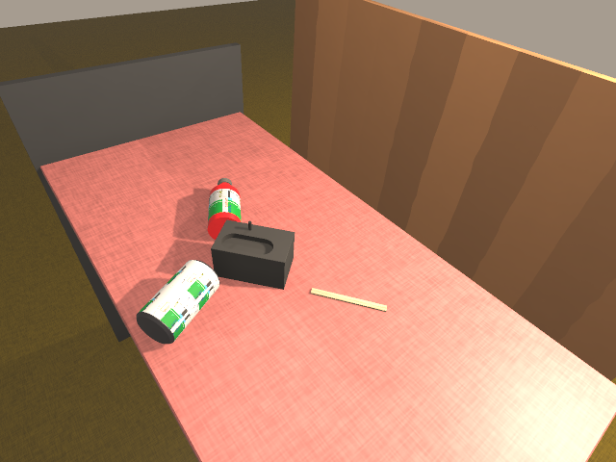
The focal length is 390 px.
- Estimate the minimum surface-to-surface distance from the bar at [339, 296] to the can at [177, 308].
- ~152 millimeters
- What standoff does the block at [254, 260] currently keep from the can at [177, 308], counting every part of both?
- ~25 millimeters
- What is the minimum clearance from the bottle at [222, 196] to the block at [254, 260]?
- ~14 millimeters
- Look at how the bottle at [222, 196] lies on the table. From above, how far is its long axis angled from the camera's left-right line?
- ~81°
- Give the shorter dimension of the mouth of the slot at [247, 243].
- ~37 millimeters
